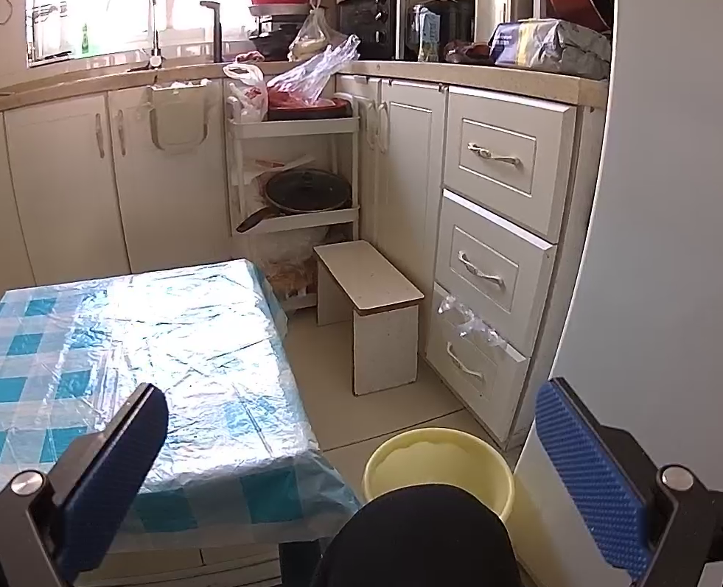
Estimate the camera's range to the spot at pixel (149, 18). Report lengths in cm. 145.2cm
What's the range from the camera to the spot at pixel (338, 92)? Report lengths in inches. 53.6in
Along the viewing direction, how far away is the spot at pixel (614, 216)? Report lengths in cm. 40.3cm
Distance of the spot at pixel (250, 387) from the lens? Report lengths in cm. 51.5cm
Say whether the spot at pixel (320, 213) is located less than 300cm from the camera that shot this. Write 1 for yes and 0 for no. 1
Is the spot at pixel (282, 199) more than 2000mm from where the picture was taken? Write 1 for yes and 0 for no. 0
